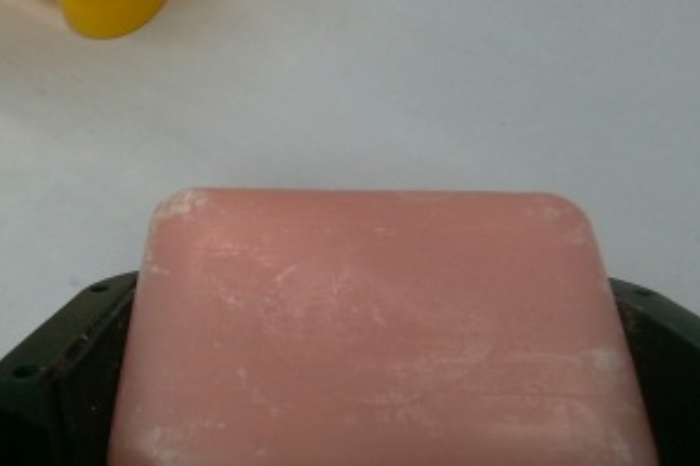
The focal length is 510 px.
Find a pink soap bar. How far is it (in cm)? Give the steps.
Position in the image: (378, 365)
Edges: (124, 352), (629, 358)
Apparent span = sqrt((629 - 124)^2 + (358 - 352)^2) = 505 px
Real span: about 7.2 cm
Distance from the camera = focal length * real span / apparent span = 510 * 7.2 / 505 = 7.3 cm
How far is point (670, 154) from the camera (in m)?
0.13
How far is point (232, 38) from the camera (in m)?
0.15
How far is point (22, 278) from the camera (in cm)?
11.3
